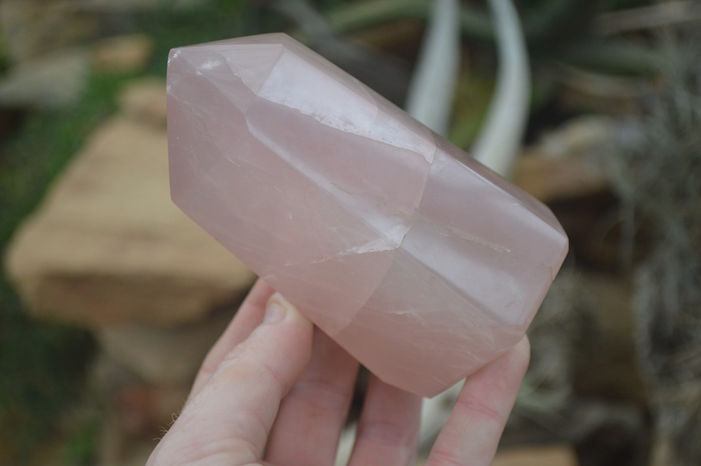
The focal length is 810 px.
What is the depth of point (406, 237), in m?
0.256
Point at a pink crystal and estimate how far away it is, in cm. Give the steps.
Position in the image: (355, 210)
Edge pixels: (170, 70), (521, 333)
Size in the image = sqrt((521 - 170)**2 + (333 - 70)**2) = 439 px
Actual size ~ 14.0 cm
Distance from the camera = focal length * actual size / size in the image = 810 * 14.0 / 439 = 25.8 cm
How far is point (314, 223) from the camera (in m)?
0.259
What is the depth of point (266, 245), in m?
0.267
